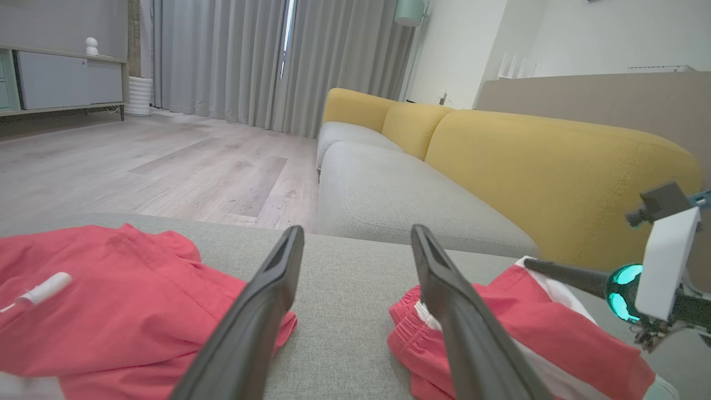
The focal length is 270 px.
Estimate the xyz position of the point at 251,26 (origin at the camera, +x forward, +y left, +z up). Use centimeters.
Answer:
(295.3, 114.7, 206.3)

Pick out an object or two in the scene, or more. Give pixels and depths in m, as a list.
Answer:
- grey-and-yellow sofa (555, 167): 0.763 m
- wood floor (167, 160): 1.616 m
- cabinet (55, 84): 1.527 m

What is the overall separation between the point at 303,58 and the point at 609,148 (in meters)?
3.235

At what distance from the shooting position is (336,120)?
105.22 inches

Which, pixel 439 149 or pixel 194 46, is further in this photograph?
pixel 194 46

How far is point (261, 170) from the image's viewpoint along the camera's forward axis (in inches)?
71.26

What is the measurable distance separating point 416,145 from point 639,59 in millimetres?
1071

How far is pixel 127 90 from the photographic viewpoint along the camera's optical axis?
7.186ft

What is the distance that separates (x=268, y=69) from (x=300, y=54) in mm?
418

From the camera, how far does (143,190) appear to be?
1.193 meters

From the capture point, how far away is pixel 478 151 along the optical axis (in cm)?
114.1

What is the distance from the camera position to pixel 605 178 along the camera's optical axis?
2.074 ft

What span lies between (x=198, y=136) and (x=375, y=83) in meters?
2.132

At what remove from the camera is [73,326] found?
15.5cm

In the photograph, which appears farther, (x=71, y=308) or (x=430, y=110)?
(x=430, y=110)

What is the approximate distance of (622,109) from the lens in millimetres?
882

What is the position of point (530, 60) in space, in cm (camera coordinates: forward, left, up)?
(165.2, -109.0, 94.9)

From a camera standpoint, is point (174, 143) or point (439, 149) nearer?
point (439, 149)
